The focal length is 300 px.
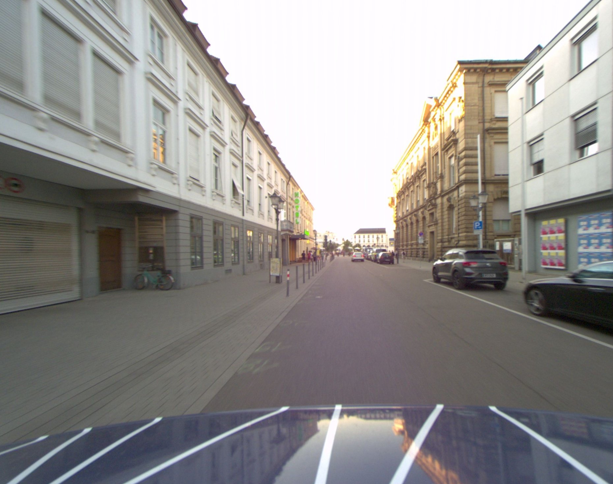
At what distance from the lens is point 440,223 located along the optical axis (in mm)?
30677

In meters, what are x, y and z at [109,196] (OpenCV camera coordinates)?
(-6.39, -1.48, 10.80)

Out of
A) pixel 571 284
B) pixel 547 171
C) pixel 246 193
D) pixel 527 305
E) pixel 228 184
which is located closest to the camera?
pixel 571 284

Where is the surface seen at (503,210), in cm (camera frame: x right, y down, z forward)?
(1742, -274, 2464)

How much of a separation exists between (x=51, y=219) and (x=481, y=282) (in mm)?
13790

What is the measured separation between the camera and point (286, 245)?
3694 cm

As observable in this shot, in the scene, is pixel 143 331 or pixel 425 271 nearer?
pixel 143 331

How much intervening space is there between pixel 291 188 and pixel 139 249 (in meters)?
28.8

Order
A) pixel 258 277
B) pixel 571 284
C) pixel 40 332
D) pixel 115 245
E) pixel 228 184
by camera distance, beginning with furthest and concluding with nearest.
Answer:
pixel 258 277, pixel 228 184, pixel 115 245, pixel 40 332, pixel 571 284

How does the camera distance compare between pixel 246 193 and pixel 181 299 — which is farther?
pixel 246 193

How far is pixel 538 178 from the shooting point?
14.7 m

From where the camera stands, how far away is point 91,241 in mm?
11210

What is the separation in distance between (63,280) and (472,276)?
13794 millimetres

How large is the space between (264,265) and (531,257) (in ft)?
63.8

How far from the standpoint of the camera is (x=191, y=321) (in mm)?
7799

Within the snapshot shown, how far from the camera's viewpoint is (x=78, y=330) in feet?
23.6

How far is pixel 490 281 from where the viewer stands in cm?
975

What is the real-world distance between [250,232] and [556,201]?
61.4 ft

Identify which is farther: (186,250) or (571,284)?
(186,250)

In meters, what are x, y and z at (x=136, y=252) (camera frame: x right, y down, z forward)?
(-6.91, 0.48, 13.31)

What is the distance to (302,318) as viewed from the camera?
7.50 m

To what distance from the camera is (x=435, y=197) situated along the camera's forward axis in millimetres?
32114

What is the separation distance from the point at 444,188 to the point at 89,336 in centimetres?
3155
